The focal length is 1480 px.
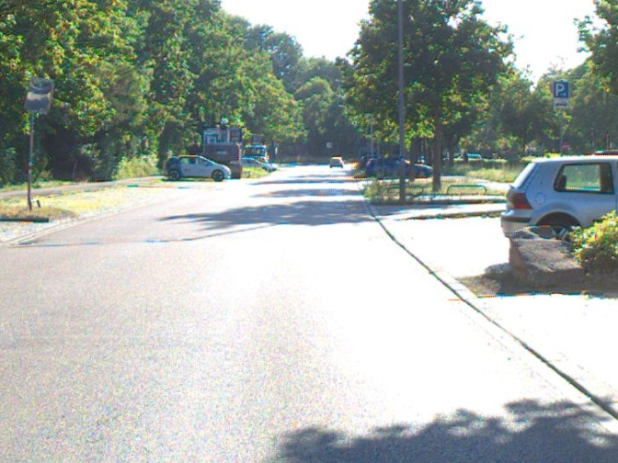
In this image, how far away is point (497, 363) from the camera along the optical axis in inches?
454

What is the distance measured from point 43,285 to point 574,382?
973cm

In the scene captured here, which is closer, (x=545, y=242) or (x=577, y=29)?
(x=545, y=242)

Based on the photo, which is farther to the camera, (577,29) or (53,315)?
(577,29)

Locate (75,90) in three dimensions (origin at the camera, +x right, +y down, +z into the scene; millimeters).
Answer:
(-11120, -6404, 70471)

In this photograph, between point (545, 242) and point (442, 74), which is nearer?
point (545, 242)

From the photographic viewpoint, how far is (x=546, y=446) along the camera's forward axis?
828cm

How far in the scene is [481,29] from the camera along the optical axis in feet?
188

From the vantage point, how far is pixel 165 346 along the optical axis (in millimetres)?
12218

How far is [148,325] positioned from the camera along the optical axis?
13861 mm

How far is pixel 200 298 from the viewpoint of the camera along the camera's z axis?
16.6 meters

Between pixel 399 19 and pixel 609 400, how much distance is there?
3983 cm

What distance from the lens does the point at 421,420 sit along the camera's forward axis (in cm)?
891

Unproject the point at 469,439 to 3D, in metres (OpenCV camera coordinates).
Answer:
(0.90, 1.11, 8.42)

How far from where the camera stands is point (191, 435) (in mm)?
8343

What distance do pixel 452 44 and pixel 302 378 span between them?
4840 cm

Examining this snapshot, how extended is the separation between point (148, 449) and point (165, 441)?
10.7 inches

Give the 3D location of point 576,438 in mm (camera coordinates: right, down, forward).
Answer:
(1500, 1108, 8452)

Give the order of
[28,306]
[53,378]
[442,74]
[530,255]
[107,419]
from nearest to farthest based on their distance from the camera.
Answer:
[107,419] < [53,378] < [28,306] < [530,255] < [442,74]

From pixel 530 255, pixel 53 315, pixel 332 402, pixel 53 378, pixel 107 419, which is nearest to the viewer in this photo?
pixel 107 419

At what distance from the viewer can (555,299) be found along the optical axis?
16.4 metres

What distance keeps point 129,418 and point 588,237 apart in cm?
1048

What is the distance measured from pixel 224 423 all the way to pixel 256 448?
0.90m
